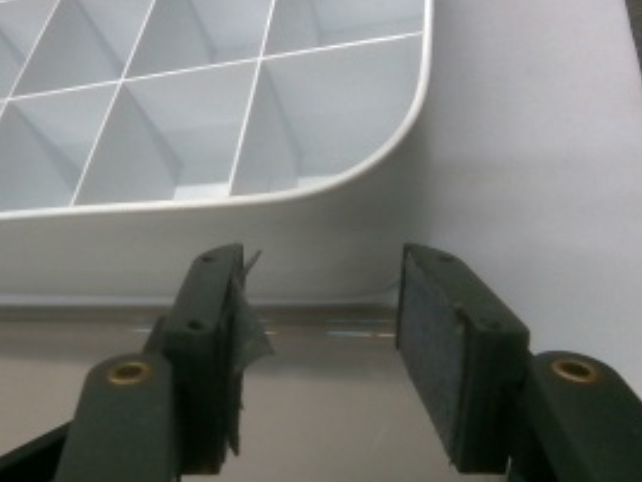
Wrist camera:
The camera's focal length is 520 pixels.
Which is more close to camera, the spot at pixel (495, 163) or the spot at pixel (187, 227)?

the spot at pixel (187, 227)

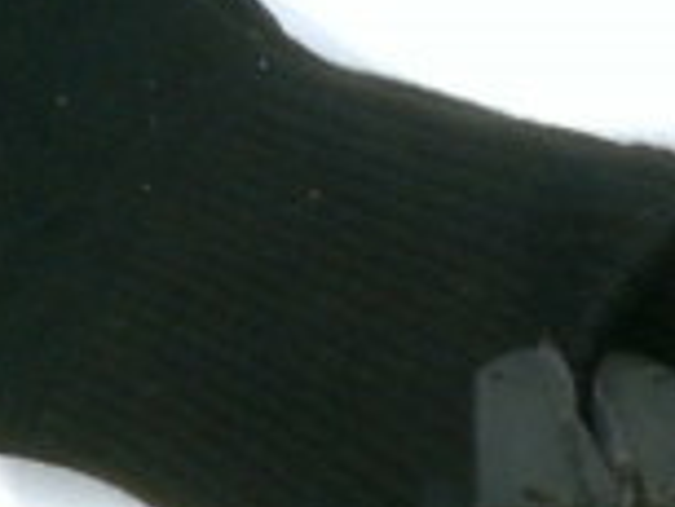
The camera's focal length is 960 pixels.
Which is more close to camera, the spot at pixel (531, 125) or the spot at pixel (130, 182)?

the spot at pixel (531, 125)

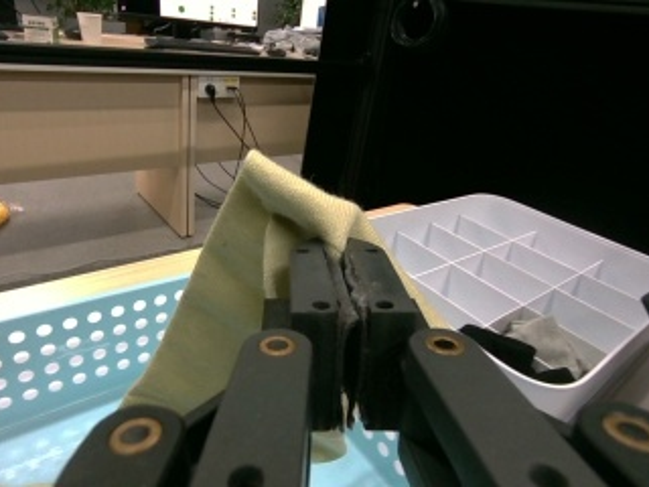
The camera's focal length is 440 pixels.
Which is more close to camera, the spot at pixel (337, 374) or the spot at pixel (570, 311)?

the spot at pixel (337, 374)

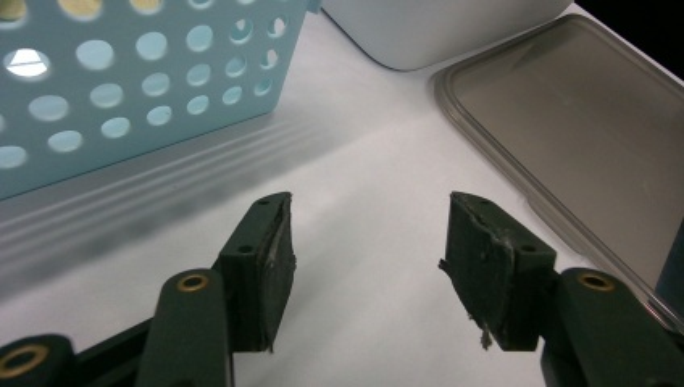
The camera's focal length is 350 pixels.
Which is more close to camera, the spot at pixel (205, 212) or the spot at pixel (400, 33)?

the spot at pixel (205, 212)

